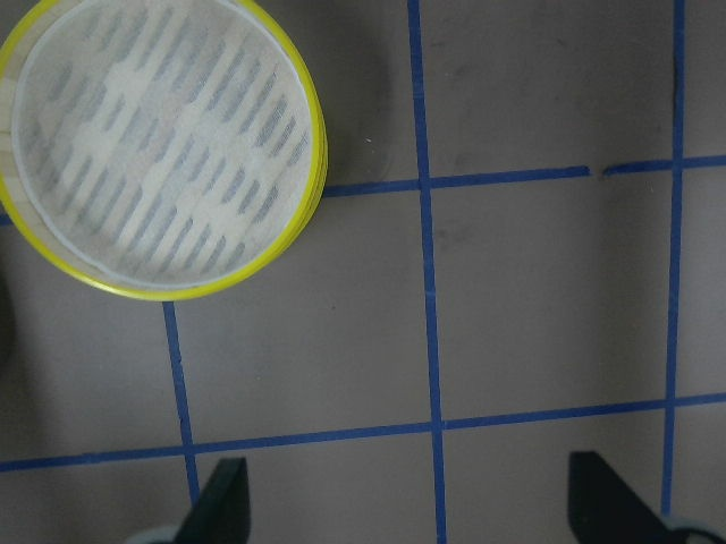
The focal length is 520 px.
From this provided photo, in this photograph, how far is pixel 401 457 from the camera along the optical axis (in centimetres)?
52.2

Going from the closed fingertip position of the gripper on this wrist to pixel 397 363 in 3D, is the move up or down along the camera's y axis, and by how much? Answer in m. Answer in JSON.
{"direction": "down", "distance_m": 0.031}

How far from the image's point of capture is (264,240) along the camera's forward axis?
0.390 m

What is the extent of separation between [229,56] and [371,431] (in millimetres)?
357

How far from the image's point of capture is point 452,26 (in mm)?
452

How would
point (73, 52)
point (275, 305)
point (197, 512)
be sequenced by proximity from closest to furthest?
point (197, 512) < point (73, 52) < point (275, 305)

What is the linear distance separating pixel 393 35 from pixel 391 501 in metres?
0.444

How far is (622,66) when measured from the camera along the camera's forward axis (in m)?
0.465

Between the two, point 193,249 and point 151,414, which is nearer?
point 193,249

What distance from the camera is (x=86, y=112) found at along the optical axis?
369mm

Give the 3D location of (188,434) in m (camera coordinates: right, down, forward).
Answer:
(-0.175, 0.161, 0.508)

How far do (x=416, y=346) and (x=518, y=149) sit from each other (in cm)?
20.6

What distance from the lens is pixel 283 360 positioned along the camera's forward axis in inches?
19.63

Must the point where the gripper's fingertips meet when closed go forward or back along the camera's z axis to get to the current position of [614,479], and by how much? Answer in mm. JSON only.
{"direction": "back", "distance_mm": 34}

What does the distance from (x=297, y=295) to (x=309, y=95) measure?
204mm

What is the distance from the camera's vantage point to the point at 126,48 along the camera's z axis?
1.190 ft

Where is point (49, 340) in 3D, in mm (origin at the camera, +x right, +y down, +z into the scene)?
(-297, 67, 484)

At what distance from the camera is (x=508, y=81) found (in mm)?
463

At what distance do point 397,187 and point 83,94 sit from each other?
0.838ft

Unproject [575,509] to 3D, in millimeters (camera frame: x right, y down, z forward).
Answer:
(56, 65, 141)

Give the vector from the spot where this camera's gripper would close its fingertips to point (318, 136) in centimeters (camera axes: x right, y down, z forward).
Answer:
(-4.5, -14.6, 18.3)

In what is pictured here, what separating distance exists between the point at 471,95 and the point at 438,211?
10.5cm

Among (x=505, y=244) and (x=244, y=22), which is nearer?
(x=244, y=22)

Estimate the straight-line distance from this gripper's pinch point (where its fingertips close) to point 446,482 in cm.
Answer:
40.7

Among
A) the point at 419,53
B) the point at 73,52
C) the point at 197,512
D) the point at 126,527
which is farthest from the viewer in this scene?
the point at 126,527

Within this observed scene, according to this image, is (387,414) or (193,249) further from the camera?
(387,414)

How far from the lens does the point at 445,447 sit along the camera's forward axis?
52.3 centimetres
